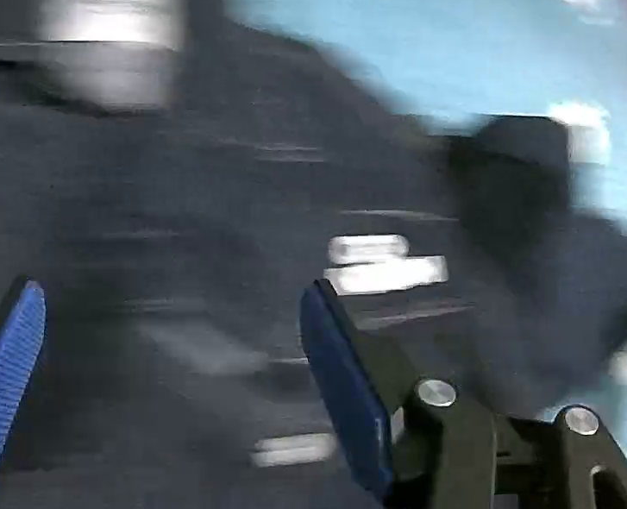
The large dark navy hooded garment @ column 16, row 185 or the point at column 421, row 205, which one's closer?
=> The large dark navy hooded garment @ column 16, row 185 is nearer the lens.
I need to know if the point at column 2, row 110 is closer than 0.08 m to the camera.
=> no
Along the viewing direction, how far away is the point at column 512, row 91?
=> Its depth is about 42.4 cm.
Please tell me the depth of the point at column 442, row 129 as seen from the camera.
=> The depth is 32.6 cm.
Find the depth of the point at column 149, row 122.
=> 20.5 cm or so.
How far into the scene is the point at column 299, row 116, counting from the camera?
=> The depth is 24.9 cm.
